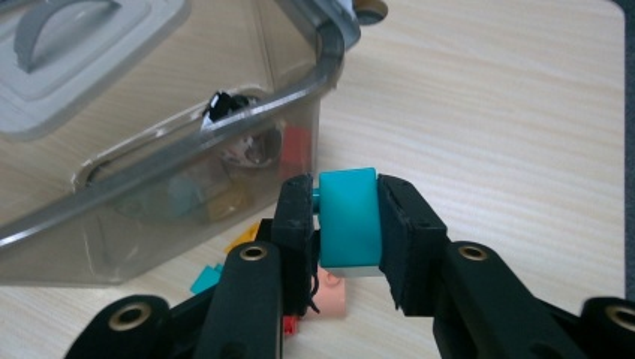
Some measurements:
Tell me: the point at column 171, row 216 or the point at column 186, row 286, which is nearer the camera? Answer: point at column 171, row 216
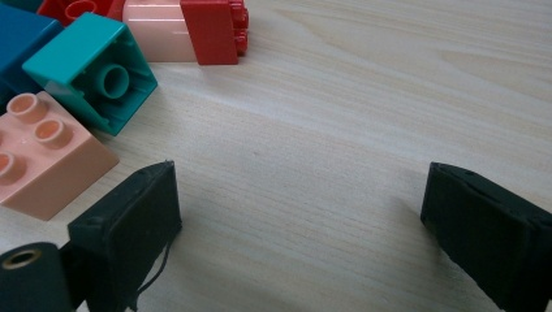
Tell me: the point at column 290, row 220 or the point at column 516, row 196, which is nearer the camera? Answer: point at column 516, row 196
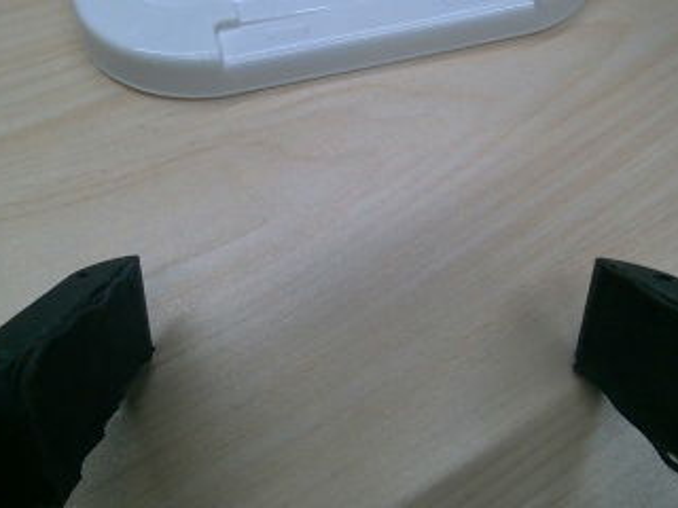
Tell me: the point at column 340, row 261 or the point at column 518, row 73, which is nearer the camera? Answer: point at column 340, row 261
